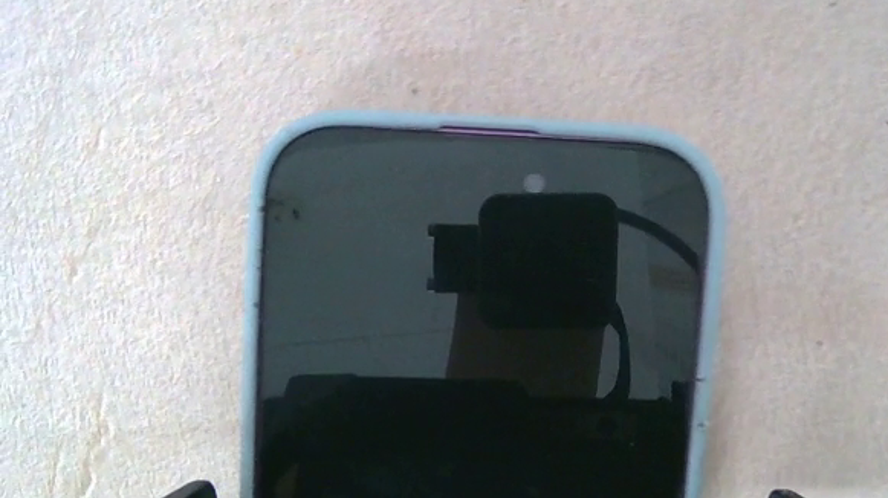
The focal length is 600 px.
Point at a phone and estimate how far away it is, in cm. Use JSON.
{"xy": [483, 295], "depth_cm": 9.7}
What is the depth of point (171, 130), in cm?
10.8
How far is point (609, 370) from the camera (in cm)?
9.8
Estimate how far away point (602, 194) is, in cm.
9.5
